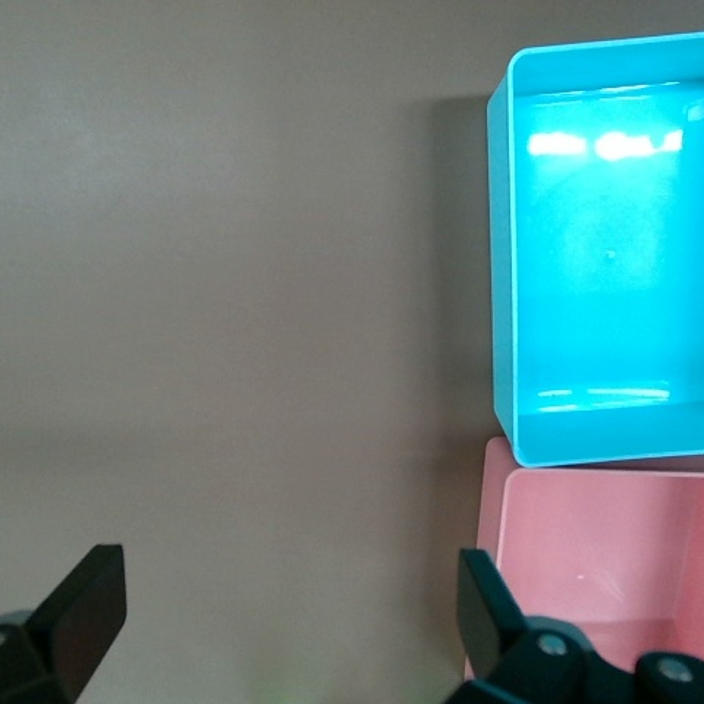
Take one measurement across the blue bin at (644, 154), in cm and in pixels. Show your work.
Actual span ≈ 30.1 cm
Edges: (642, 38), (653, 456)
Span in the image = sqrt((653 - 642)^2 + (456 - 38)^2) = 418 px
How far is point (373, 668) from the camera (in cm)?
58.5
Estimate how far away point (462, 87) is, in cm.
45.2
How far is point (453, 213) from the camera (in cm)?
47.3
